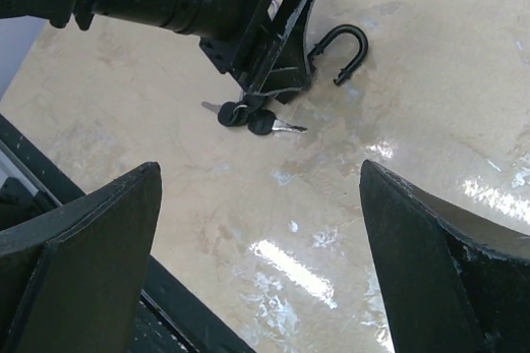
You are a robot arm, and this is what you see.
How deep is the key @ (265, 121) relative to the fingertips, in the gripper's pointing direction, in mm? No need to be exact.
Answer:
175
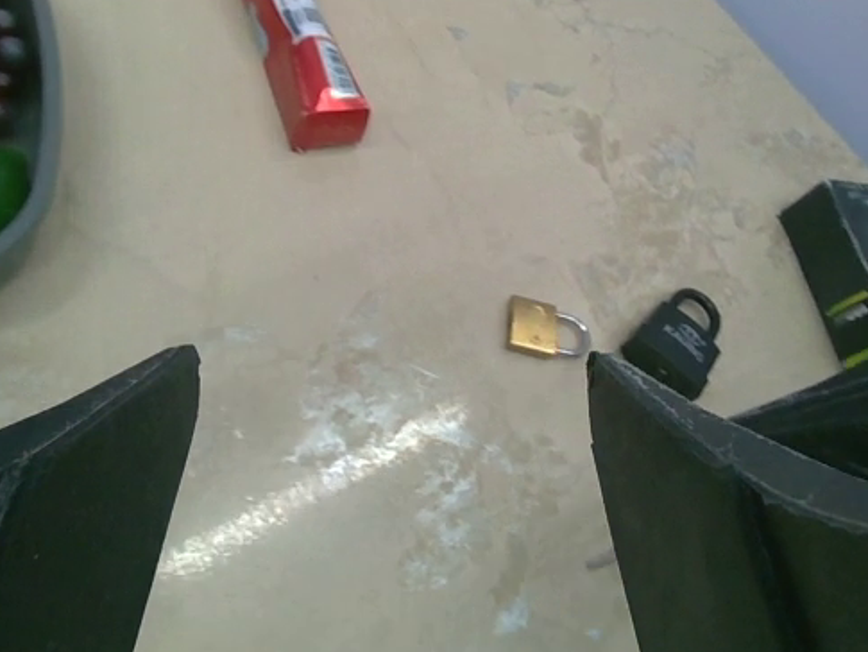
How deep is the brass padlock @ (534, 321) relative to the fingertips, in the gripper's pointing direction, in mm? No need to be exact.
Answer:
186
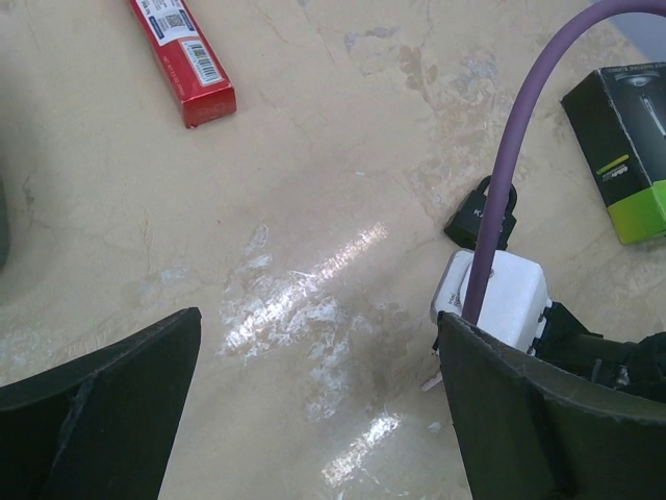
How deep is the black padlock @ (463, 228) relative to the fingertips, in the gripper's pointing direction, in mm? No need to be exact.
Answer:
180
